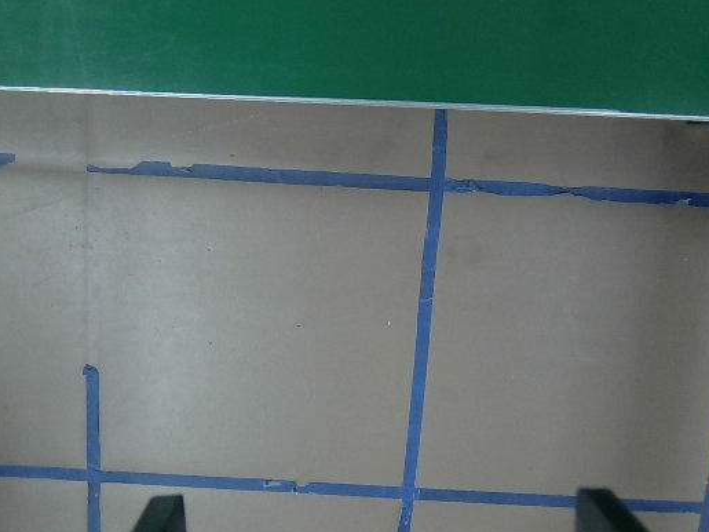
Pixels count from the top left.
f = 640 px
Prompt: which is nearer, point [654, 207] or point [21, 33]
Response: Point [21, 33]

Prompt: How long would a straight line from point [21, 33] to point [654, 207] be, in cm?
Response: Approximately 43.1 cm

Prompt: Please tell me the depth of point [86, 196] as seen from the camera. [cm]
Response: Approximately 45.2 cm

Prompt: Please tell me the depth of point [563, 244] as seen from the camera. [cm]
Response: Approximately 47.1 cm

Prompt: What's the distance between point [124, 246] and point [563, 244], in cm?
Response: Approximately 31.9 cm

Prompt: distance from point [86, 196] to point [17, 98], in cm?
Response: Approximately 8.1 cm

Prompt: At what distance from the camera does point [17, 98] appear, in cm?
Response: Approximately 43.9 cm

